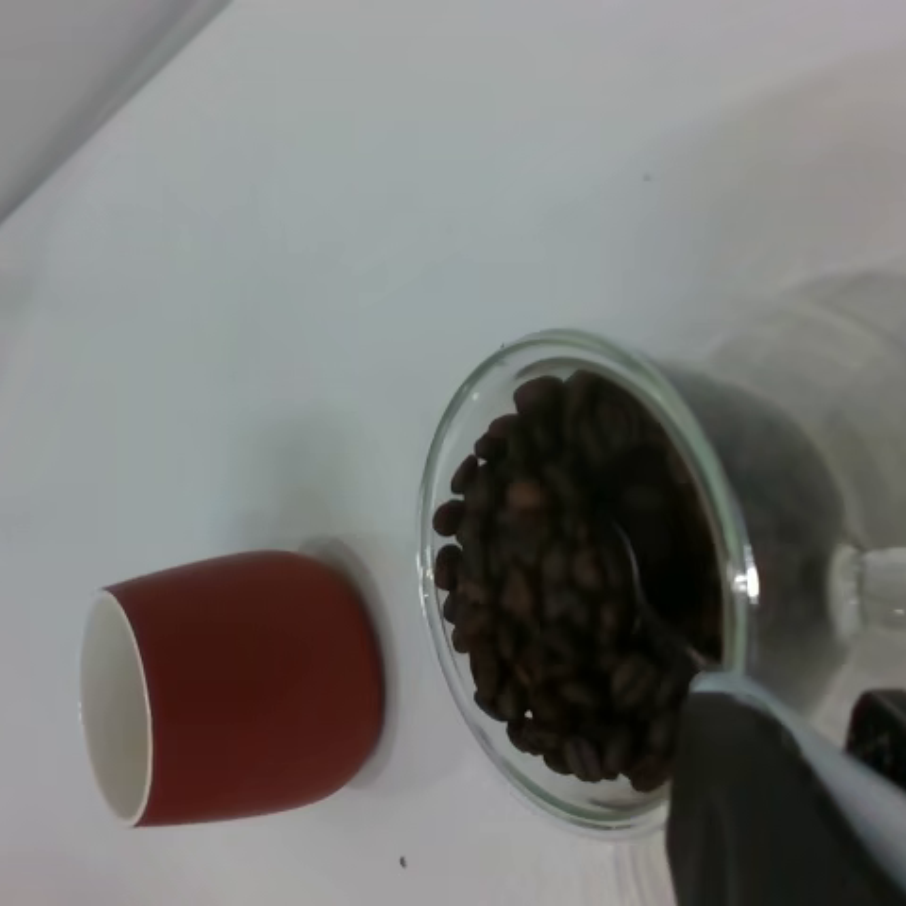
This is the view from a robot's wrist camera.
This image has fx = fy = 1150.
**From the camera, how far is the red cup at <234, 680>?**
37.1cm or so.

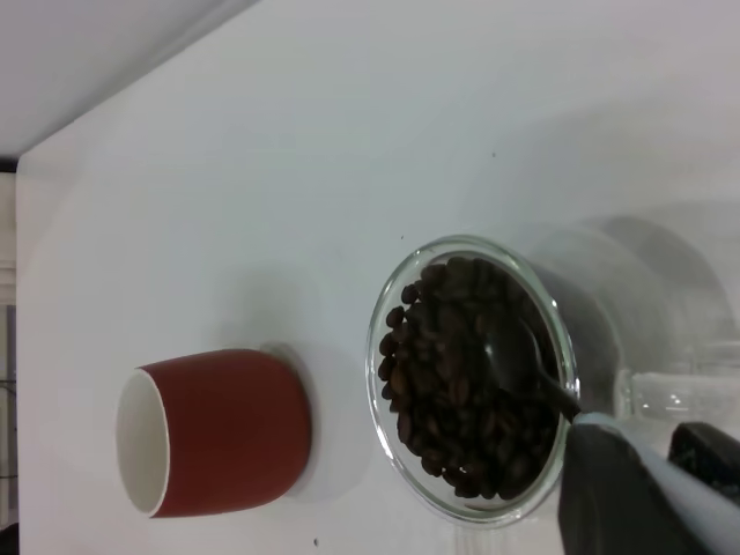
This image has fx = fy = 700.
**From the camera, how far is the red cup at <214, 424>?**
36.6cm or so.

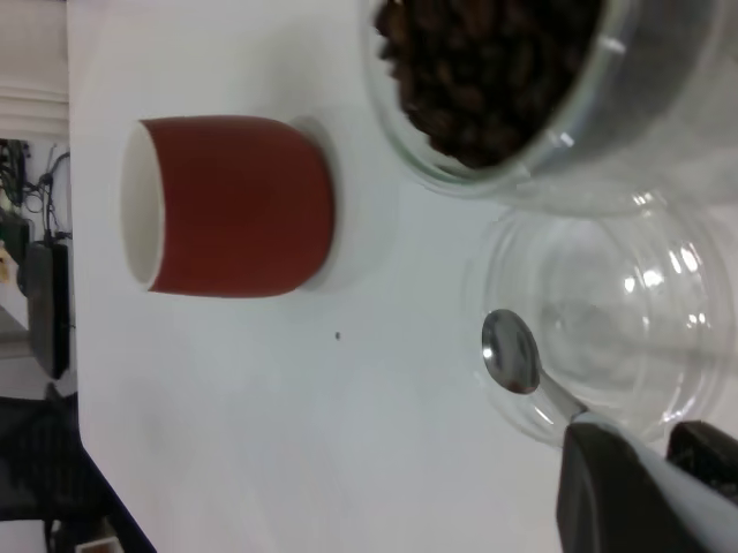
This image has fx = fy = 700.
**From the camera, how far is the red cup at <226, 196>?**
31.8cm or so.

